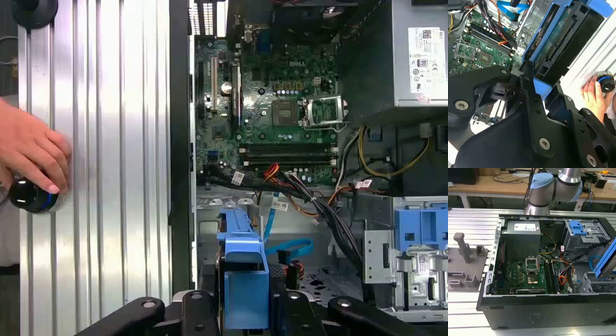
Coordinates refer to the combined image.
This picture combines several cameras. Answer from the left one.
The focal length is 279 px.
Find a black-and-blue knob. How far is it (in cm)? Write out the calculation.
Position in the image: (32, 195)
Edge pixels: (26, 210), (38, 186)
Apparent span = √((38 - 26)² + (210 - 186)²) = 27 px
Actual span ≈ 4.1 cm
Distance from the camera = focal length · actual span / apparent span = 279 · 4.1 / 27 = 42.4 cm
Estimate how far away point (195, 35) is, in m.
0.451
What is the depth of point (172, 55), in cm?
29.9
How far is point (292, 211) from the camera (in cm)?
47.4
